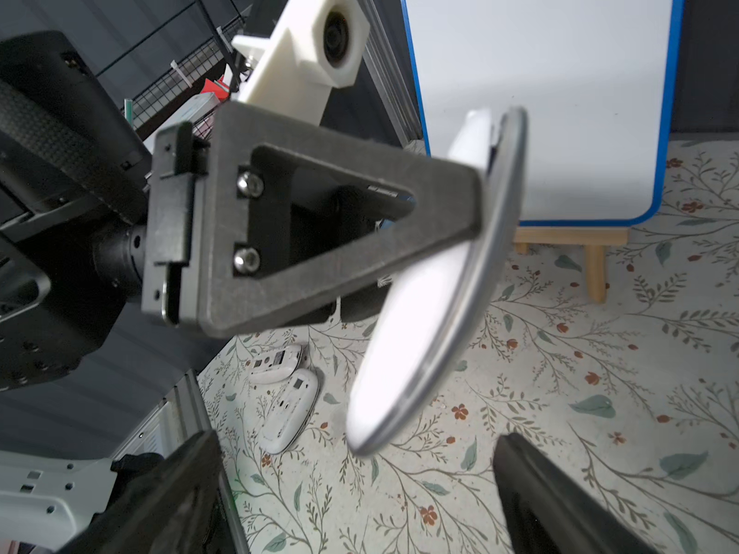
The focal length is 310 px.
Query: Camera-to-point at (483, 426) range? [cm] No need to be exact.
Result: 33
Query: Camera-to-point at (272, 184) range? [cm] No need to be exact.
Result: 9
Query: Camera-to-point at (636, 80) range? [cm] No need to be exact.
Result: 24
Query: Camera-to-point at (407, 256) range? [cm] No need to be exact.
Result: 8
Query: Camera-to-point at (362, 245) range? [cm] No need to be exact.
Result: 8
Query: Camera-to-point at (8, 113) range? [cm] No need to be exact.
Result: 10
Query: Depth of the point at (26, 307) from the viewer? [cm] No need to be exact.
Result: 14
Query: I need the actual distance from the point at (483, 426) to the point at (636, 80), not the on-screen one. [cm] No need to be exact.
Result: 31
